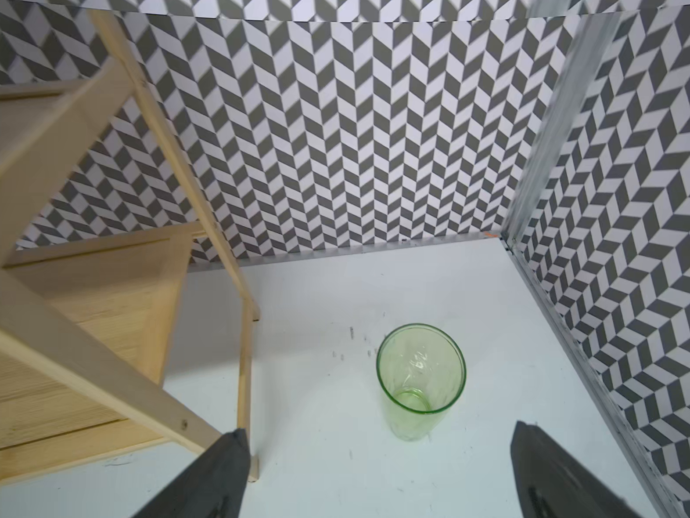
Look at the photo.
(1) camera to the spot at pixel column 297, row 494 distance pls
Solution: Around 31.6 centimeters
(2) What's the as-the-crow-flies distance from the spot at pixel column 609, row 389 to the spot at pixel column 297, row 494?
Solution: Around 44.0 centimeters
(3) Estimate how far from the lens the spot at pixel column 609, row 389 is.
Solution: Around 38.8 centimeters
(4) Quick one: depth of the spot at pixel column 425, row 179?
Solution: Around 50.5 centimeters
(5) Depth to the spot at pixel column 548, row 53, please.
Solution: Around 40.4 centimeters
